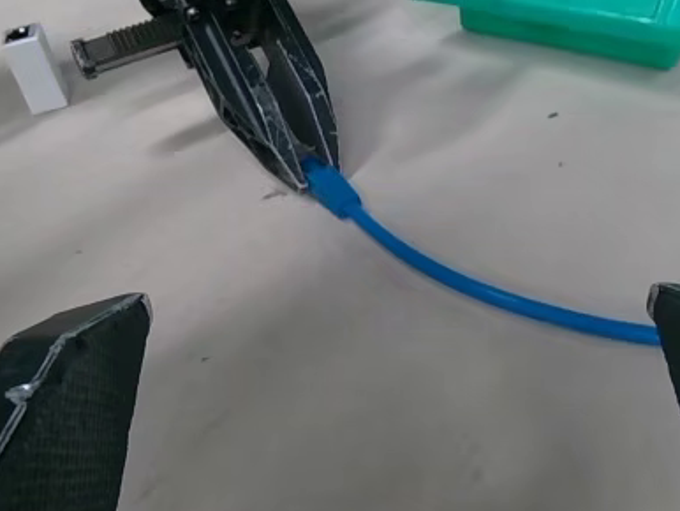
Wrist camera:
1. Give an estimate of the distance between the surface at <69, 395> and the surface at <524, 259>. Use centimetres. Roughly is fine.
That's roughly 15cm.
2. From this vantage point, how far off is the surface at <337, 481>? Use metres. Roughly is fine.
About 0.15m from the camera.
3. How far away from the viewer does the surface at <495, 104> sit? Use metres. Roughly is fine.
It's 0.26m away.
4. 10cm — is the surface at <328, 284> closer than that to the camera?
nope
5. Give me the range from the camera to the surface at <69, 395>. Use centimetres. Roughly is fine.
I'd estimate 7cm.
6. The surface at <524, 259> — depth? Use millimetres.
Around 196mm.
